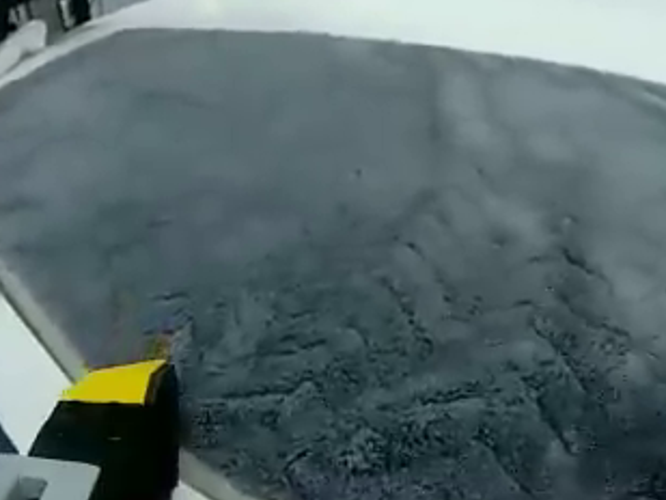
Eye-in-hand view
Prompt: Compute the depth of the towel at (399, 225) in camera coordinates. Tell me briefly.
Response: 6.8 in or so.

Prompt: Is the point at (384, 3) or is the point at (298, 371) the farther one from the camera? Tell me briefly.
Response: The point at (384, 3) is deeper.

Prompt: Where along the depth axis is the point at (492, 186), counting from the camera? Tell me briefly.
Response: Around 7.2 in.

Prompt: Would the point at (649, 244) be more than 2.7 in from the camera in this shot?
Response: Yes

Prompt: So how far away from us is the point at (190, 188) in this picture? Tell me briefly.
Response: Its depth is about 8.2 in.

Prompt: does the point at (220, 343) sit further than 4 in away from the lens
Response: Yes

